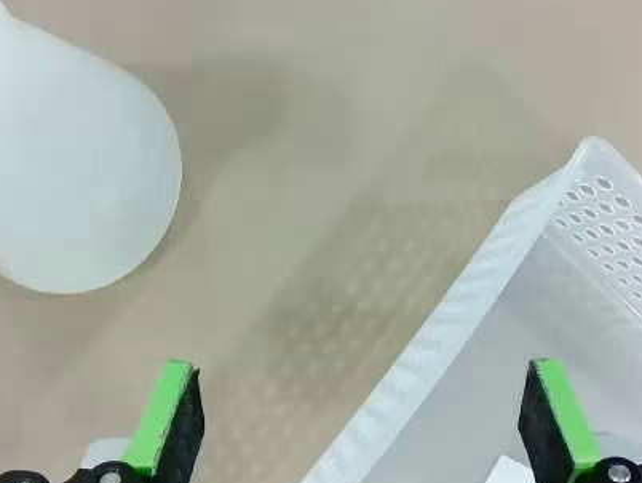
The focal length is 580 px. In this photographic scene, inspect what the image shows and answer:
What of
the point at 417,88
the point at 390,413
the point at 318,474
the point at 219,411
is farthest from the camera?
the point at 417,88

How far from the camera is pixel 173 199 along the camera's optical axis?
252mm

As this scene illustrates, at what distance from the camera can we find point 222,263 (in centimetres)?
26.1

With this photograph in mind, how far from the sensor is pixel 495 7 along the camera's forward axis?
0.945ft

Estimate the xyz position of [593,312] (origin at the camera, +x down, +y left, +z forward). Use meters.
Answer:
(0.039, -0.143, 0.282)

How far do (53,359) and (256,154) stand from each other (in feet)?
0.45

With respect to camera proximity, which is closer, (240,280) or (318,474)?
(318,474)

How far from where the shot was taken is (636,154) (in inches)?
11.56

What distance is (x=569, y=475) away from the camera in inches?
3.81

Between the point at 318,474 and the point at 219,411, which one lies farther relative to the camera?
the point at 219,411

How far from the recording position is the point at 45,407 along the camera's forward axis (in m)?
0.25

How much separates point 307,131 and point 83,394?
0.16m

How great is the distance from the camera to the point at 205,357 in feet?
0.84

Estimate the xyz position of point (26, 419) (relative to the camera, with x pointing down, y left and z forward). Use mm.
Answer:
(86, 141, 244)

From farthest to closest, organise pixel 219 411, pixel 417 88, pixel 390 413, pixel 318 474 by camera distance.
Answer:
pixel 417 88, pixel 219 411, pixel 318 474, pixel 390 413

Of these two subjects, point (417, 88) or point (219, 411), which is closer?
point (219, 411)

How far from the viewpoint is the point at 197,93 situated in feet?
0.87

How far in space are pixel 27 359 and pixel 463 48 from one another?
0.874 ft

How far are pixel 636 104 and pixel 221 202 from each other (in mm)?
239

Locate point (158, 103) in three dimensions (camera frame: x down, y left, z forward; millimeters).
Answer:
(-63, 75, 254)

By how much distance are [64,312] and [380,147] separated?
16.9cm

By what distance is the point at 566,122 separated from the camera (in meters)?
0.29

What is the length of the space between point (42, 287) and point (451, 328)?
177 mm
